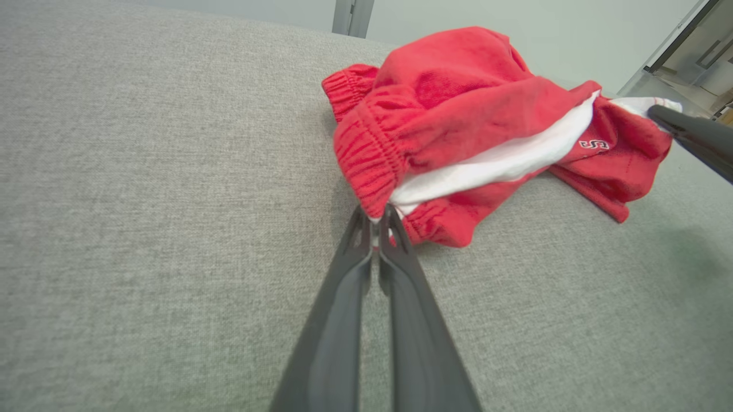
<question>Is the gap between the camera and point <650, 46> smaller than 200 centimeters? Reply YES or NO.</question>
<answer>YES</answer>
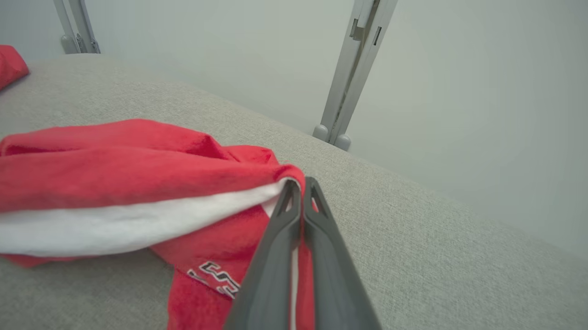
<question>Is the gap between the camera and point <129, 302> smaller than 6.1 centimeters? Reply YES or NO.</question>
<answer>NO</answer>
